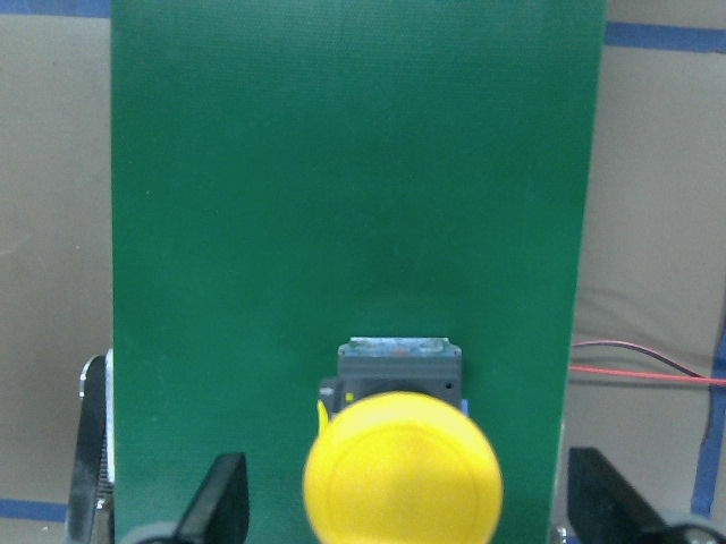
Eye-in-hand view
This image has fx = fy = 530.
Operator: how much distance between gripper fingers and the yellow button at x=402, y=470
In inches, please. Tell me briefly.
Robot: The yellow button at x=402, y=470 lies roughly 1.3 inches from the fingertips.
